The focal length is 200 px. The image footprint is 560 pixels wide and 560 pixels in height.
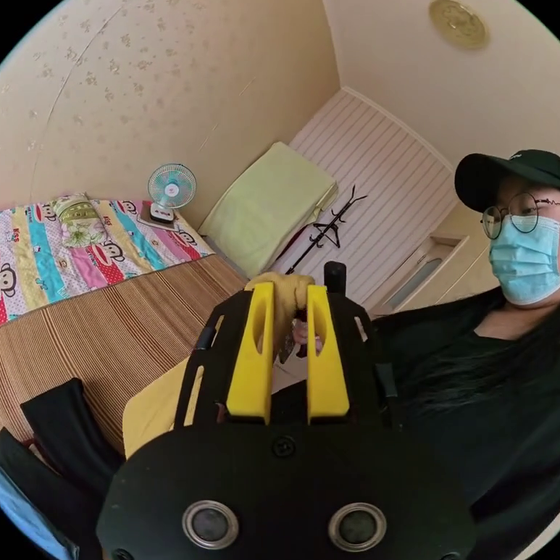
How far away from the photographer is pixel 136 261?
107.5 cm

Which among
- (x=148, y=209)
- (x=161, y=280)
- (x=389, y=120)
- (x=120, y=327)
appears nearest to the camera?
(x=120, y=327)

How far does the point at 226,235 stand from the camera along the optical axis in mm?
2563

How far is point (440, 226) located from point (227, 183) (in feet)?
9.422

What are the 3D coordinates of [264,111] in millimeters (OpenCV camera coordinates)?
(-199, -1853, 1806)

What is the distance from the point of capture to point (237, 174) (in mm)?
2382

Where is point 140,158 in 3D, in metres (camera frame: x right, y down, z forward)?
(-1.097, -0.950, 1.216)

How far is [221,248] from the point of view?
8.448 feet

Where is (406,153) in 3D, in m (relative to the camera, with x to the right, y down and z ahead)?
(1.708, -1.788, 2.168)

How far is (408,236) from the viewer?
2.403m

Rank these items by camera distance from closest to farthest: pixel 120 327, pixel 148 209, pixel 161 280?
pixel 120 327, pixel 161 280, pixel 148 209

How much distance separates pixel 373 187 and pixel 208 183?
208.9cm

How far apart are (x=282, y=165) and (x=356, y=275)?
1770mm

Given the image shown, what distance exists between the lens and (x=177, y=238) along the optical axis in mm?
1513

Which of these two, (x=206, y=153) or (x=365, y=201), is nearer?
(x=206, y=153)

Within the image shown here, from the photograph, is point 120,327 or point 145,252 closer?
point 120,327

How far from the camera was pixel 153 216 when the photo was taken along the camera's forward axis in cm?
146.7

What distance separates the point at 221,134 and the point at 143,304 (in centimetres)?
173.5

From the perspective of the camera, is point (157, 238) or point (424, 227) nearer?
point (157, 238)

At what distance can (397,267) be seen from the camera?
252.4 centimetres

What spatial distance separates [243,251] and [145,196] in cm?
134.7

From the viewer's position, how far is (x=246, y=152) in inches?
85.41

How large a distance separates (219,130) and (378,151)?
2.068m
